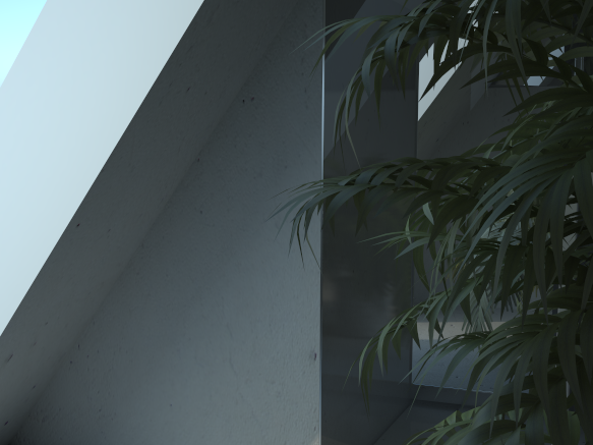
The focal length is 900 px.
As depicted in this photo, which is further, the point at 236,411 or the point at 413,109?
the point at 236,411

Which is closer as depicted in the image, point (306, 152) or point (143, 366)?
point (306, 152)

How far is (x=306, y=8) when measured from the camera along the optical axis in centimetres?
227

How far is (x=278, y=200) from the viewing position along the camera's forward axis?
234 centimetres

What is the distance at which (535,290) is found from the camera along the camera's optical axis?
2.13m

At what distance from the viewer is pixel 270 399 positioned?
2392 millimetres

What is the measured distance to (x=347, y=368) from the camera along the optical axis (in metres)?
2.31

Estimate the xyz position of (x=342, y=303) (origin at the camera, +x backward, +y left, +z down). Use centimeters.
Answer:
(-230, -12, 21)

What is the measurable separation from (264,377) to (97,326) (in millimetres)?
536

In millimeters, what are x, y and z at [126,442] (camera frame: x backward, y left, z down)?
(-2565, 493, 638)

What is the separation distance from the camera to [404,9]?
7.18 feet

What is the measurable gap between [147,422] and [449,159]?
180cm

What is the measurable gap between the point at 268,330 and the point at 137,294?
0.40m

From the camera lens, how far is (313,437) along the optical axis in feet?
7.73

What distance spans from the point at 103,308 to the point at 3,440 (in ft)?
1.77

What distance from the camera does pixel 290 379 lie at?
7.76 feet

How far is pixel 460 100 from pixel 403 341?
599 mm

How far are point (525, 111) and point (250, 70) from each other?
1300 millimetres

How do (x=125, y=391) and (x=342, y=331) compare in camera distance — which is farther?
(x=125, y=391)

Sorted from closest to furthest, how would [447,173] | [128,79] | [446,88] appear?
[447,173], [128,79], [446,88]

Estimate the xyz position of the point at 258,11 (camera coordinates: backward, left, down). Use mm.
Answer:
(-2135, 89, -491)

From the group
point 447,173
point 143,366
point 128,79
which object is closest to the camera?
point 447,173

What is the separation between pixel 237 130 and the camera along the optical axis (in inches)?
93.1
